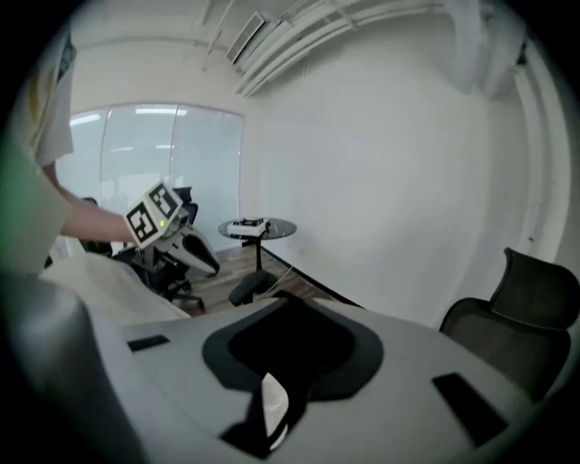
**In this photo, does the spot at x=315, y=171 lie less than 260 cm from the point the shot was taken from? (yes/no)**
Yes.

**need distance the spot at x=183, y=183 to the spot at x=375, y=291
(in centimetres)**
About 284.4 cm.

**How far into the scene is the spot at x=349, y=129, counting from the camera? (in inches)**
About 40.7 in.

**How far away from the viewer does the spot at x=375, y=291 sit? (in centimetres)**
About 106.9 cm.

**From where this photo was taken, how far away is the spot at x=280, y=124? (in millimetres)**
About 1704 mm.

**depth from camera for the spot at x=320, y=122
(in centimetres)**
About 123.6 cm.

